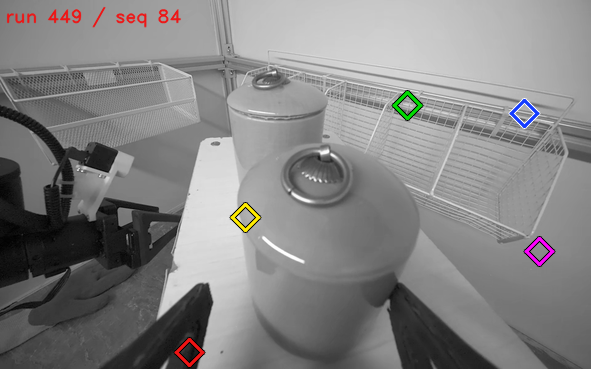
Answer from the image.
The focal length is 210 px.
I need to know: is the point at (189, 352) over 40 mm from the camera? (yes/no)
Yes.
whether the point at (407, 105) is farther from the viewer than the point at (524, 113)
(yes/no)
Yes.
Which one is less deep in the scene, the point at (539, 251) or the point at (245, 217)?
The point at (245, 217).
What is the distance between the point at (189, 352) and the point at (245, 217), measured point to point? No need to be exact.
Approx. 56 mm.
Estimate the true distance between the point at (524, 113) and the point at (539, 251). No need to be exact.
Approx. 248 mm.
